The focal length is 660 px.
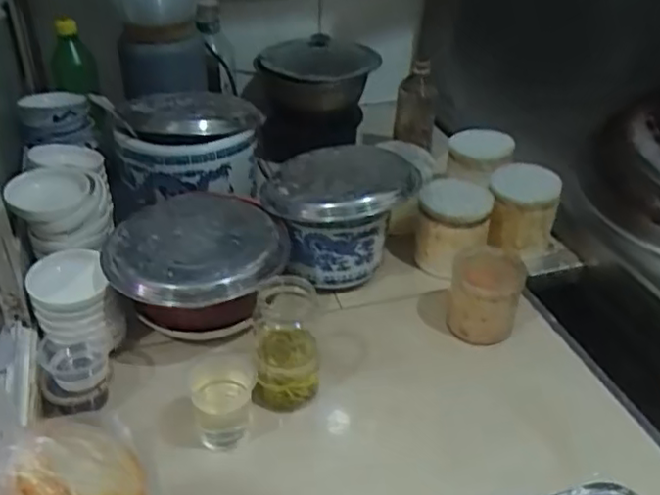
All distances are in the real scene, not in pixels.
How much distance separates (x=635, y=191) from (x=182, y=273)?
755mm

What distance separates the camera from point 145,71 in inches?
38.06

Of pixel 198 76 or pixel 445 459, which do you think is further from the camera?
pixel 198 76

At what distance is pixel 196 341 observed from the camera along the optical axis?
75.8cm

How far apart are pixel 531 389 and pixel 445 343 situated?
11.8cm

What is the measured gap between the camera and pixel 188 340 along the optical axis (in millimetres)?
761

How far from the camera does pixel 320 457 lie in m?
0.67

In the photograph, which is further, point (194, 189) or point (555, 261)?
point (555, 261)

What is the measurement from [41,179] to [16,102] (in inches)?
7.04

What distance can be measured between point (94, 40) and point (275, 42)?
12.80 inches

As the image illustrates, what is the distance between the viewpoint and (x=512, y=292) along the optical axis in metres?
0.76

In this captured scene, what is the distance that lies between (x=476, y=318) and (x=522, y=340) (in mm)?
88

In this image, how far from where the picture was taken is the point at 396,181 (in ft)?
2.58

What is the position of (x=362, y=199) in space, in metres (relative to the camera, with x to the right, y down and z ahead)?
(0.038, -0.056, 0.756)

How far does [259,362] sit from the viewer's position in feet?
2.23

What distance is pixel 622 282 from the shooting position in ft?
2.85

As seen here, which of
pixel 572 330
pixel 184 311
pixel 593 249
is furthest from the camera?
pixel 593 249

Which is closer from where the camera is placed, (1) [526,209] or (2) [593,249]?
(1) [526,209]

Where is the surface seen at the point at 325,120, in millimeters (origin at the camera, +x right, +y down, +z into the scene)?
(-7, -215, 1116)

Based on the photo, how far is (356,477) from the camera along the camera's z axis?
25.93 inches

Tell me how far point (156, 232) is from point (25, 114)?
0.31m

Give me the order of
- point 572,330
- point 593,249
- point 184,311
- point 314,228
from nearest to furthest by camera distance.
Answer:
point 184,311 < point 314,228 < point 572,330 < point 593,249

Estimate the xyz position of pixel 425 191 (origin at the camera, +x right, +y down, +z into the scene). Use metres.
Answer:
(0.123, -0.073, 0.851)
